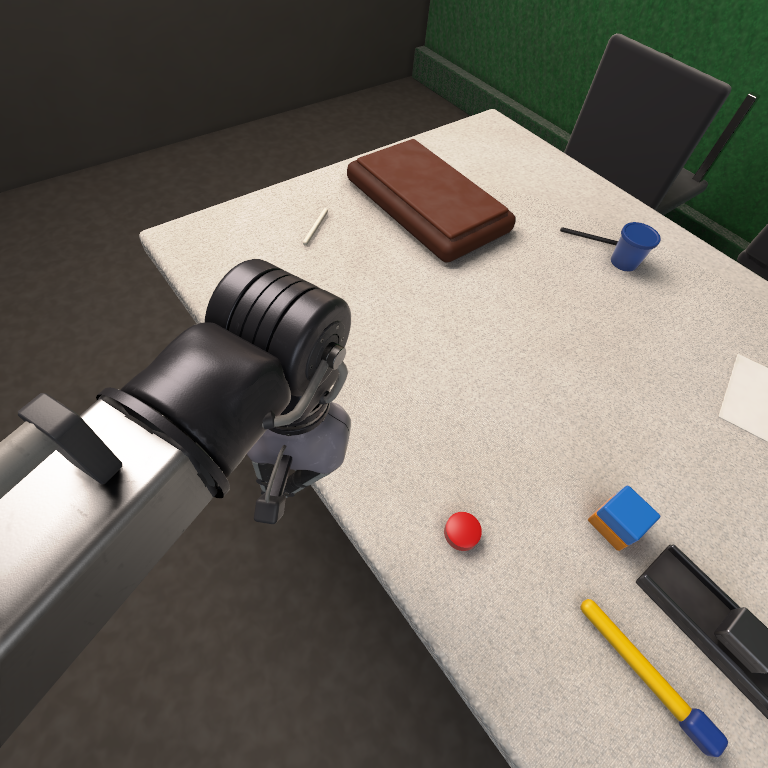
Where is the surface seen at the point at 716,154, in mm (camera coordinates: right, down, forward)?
(1293, -893, 1841)

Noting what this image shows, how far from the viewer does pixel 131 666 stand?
1.23m

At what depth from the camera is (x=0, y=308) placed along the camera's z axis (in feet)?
6.08

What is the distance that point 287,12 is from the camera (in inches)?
97.27

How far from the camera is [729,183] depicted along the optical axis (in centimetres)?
210.7

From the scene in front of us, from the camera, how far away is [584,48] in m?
2.32

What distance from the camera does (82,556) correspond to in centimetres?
19.4

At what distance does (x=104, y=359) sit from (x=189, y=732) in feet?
4.10

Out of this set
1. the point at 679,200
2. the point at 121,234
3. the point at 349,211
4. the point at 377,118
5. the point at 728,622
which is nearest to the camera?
the point at 728,622

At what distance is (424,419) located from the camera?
2.641ft

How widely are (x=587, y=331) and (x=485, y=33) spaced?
259.4 cm

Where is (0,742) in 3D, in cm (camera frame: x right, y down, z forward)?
(-16.1, 15.1, 19.9)

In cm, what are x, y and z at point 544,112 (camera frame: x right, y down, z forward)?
(89.8, -151.9, 264.8)

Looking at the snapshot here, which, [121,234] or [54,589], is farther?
[121,234]

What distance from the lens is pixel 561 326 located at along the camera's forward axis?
37.39 inches

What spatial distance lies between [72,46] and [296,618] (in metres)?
2.48

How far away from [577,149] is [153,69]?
6.580 feet

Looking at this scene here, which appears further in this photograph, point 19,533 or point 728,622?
point 728,622

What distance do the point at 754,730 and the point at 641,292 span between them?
770mm

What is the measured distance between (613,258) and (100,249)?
205.4cm

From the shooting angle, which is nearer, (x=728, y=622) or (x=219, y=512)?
(x=728, y=622)

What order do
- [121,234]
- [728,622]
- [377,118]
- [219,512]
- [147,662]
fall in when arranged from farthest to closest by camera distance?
1. [377,118]
2. [121,234]
3. [219,512]
4. [147,662]
5. [728,622]

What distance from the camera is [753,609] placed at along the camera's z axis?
26.36 inches
